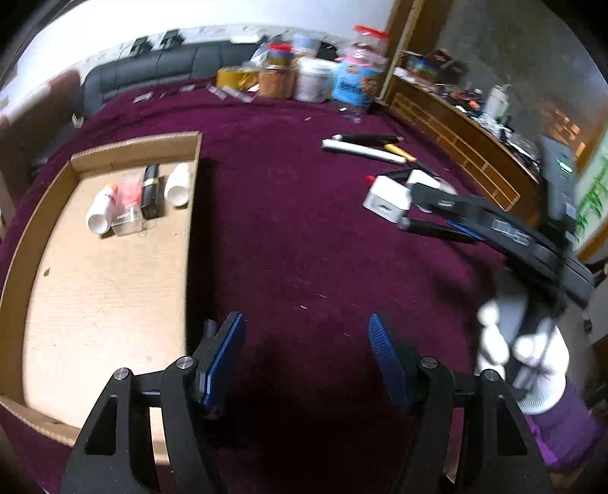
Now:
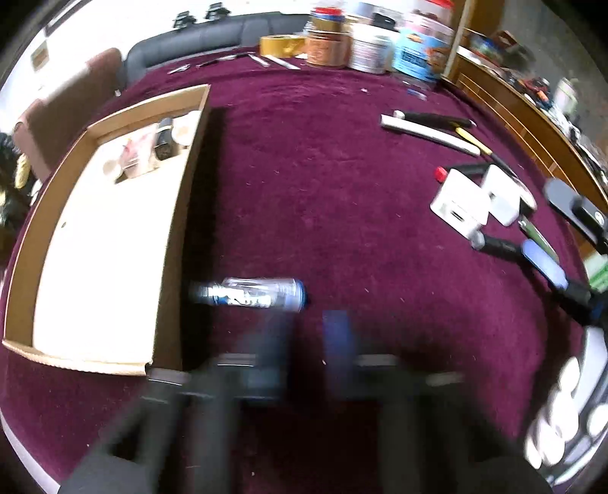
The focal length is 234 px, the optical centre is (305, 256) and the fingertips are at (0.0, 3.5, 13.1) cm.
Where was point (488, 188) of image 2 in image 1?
[409, 186]
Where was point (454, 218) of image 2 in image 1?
[382, 209]
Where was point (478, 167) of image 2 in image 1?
[403, 173]
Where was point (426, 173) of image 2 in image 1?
[360, 181]
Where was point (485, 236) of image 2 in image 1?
[410, 220]
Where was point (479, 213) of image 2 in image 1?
[401, 203]
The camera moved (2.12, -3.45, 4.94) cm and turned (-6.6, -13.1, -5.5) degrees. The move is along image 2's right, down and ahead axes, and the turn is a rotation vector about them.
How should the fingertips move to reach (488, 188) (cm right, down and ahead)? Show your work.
Same point in image 1: (409, 186)
Lens distortion: too large to triangulate
Depth by eye ≈ 16.9 cm
Right of the camera ≈ 17.9 cm
Down from the camera ≈ -6.7 cm
From the fingertips = (right, down, depth) - fingertips = (17.9, -6.7, 16.9) - (0.0, 3.5, 13.1) = (17.9, -10.2, 3.8) cm
Would the fingertips close on that exact spot? no
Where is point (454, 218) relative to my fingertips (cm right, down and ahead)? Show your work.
Same point in image 1: (382, 209)
Lens distortion: too large to triangulate
Depth by eye ≈ 15.6 cm
Right of the camera ≈ 11.8 cm
Down from the camera ≈ -3.0 cm
From the fingertips = (right, down, depth) - fingertips = (11.8, -3.0, 15.6) - (0.0, 3.5, 13.1) = (11.8, -6.5, 2.5) cm
Would the fingertips close on that exact spot? no
